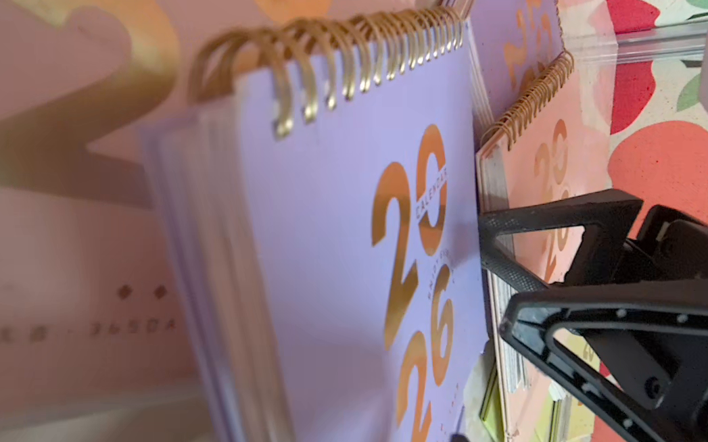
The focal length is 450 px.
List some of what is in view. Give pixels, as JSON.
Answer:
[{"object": "lilac calendar", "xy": [342, 261]}]

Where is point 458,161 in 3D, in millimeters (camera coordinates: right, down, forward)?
(37, -20, 160)

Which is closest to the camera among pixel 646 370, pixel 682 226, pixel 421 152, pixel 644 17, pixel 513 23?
pixel 421 152

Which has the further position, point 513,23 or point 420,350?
point 513,23

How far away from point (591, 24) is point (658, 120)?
0.281 m

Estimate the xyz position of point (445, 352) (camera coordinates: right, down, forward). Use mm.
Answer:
(29, 39, 146)

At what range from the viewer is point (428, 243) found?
12.6 cm

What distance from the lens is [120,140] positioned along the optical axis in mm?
76

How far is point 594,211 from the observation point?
0.185 meters

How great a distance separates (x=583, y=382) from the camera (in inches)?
5.88

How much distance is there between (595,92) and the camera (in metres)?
0.501

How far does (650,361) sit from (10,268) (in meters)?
0.173

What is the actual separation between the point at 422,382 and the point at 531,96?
172 mm

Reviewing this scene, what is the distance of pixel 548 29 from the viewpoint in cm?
28.5

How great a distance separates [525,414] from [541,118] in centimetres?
17.3

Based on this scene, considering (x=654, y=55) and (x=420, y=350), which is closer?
(x=420, y=350)

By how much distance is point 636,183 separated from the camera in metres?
0.659

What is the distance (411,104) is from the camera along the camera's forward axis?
0.111 m
